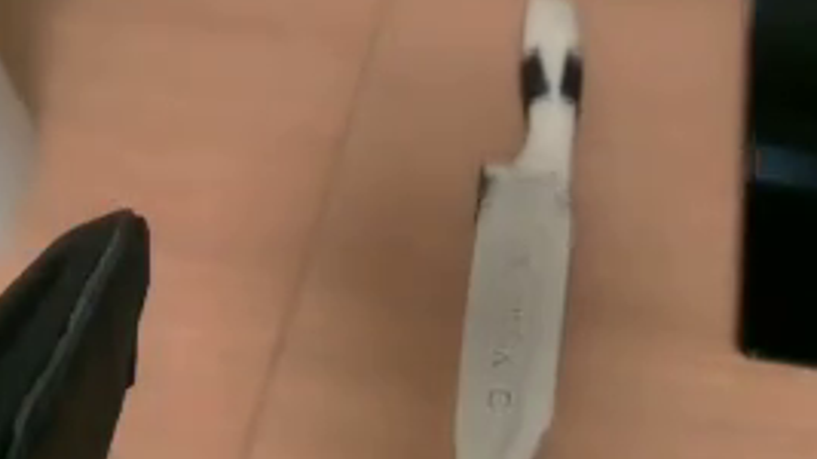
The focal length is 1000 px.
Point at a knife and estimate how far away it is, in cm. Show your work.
Pixel: (518, 276)
Endpoints: (475, 238), (570, 248)
Apparent span = √((570 − 475)² + (248 − 238)²) = 96 px
Real span ≈ 4.0 cm
Depth = focal length × real span / apparent span = 1000 × 4.0 / 96 = 41.7 cm
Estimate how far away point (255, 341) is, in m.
0.418
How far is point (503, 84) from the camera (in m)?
0.484
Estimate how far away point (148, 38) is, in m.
0.500
